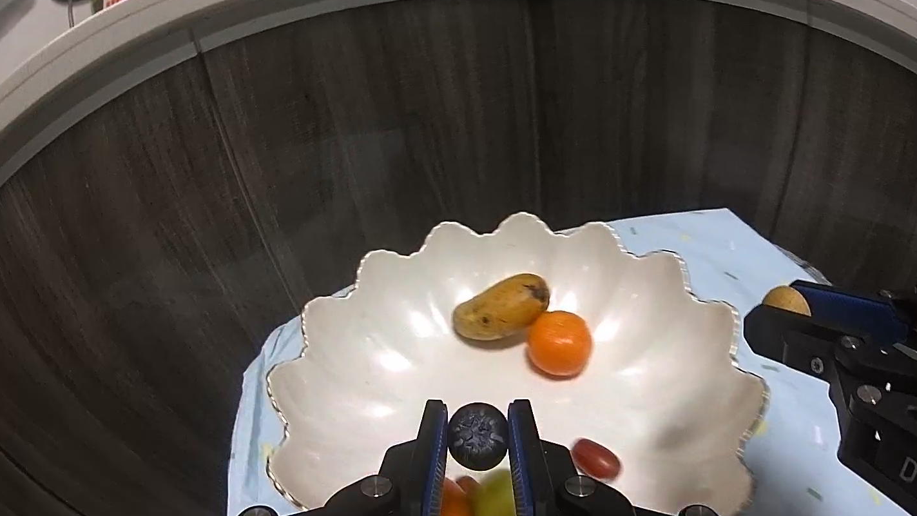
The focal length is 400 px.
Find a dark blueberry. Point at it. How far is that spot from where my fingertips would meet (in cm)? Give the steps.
Where the fingertips would meet: at (476, 414), depth ~ 13.1 cm
Dark blueberry: at (478, 436), depth ~ 11.5 cm
Forward = object depth - fingertip depth = 11.5 - 13.1 = -1.6 cm
Right of the fingertips ~ 0.1 cm
Down from the fingertips ~ 0.3 cm
Total distance = sqrt(forward**2 + right**2 + down**2) = sqrt((-1.6)**2 + 0.1**2 + 0.3**2) = 1.6 cm
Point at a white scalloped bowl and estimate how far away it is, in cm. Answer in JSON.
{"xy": [668, 324], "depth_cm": 25.4}
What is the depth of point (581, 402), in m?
0.254
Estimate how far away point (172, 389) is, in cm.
30.9
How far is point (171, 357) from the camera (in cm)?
30.0
